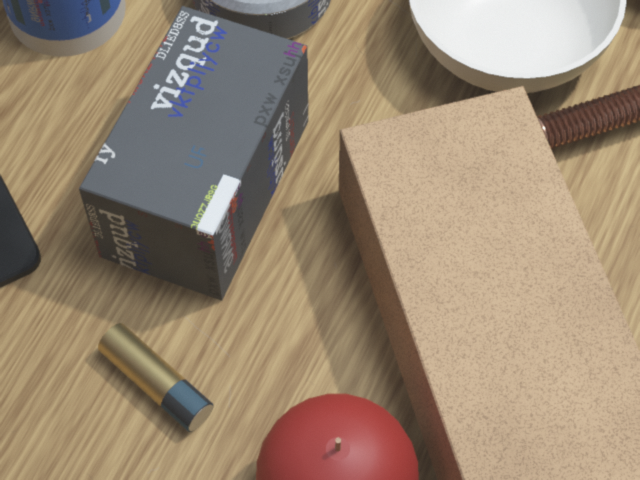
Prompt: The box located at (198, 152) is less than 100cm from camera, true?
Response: yep

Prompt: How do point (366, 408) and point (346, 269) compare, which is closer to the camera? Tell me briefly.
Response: Point (366, 408), it seems.

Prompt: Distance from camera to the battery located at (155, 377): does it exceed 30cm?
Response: yep

